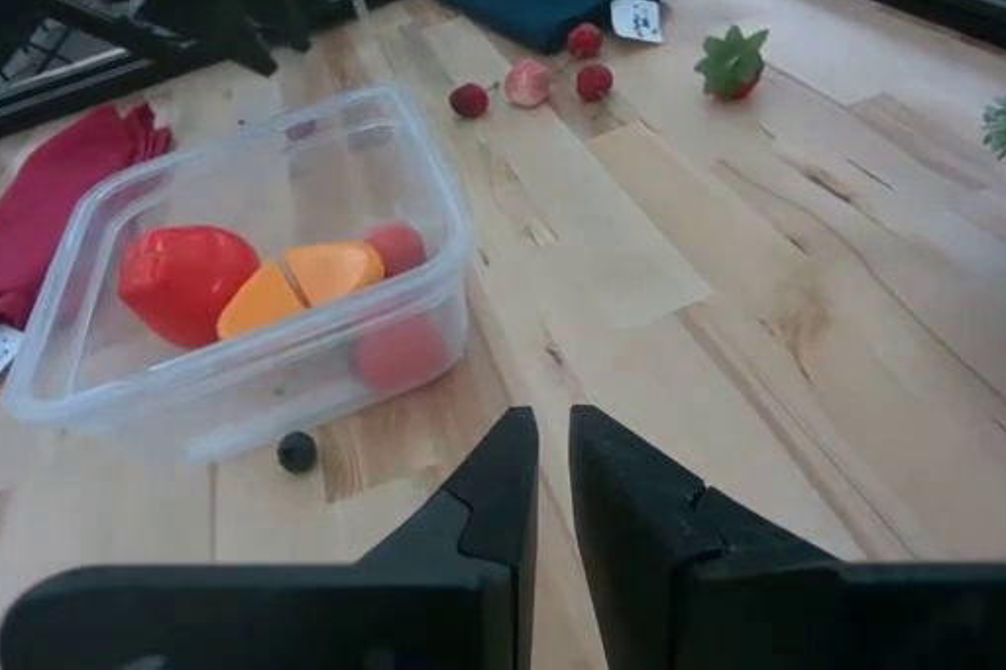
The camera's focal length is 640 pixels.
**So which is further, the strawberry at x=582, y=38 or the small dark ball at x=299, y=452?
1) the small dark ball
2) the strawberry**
2

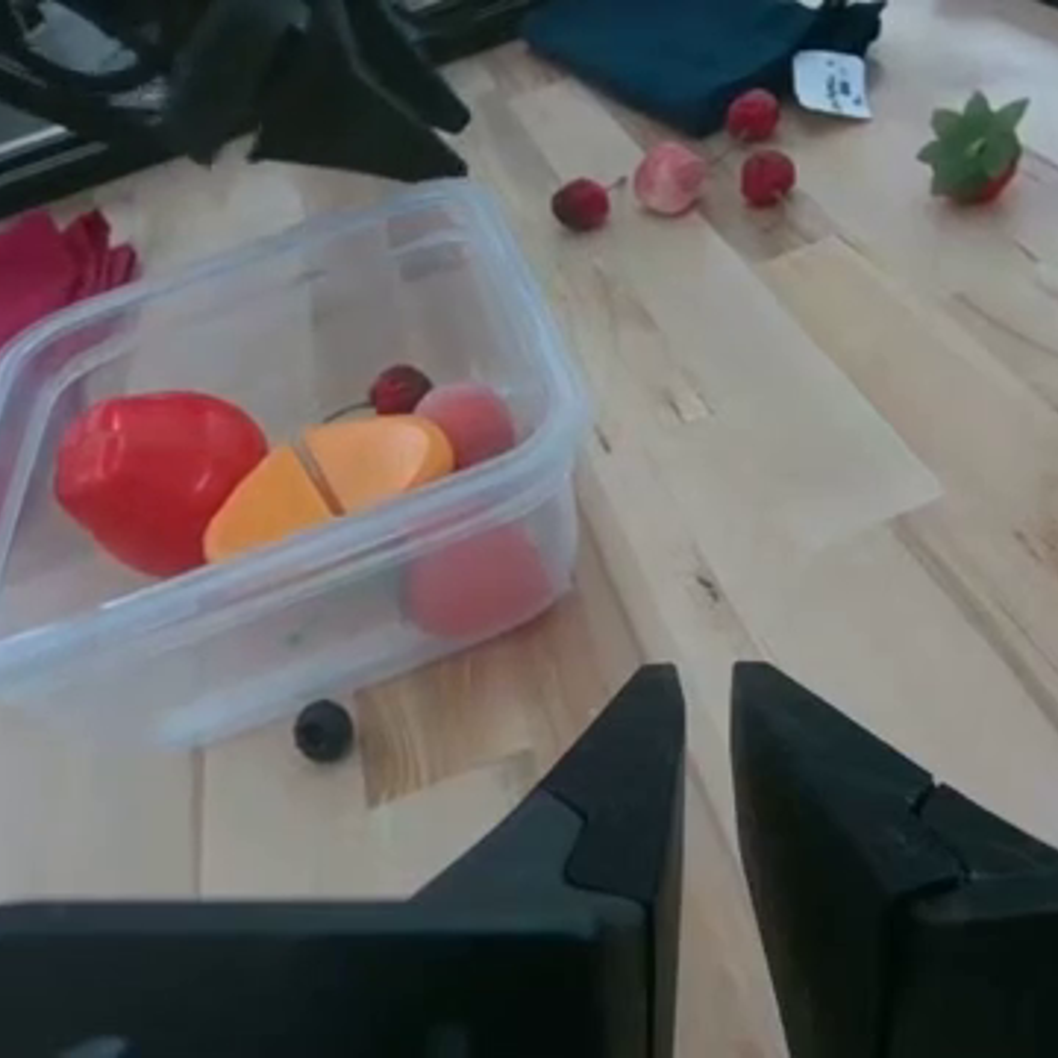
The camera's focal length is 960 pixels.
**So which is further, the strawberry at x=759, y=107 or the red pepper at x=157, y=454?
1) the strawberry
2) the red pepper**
1

